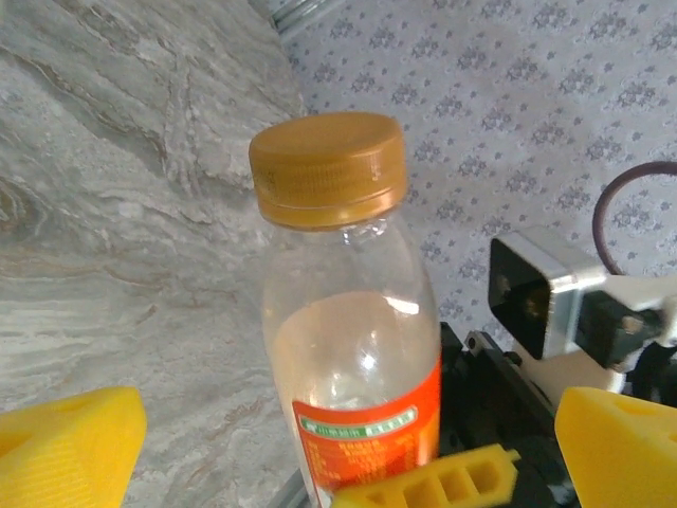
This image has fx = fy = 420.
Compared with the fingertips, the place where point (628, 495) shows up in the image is lower.
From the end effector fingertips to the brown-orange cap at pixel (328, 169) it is 5.4 cm.
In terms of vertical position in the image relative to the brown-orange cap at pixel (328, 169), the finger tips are further down.
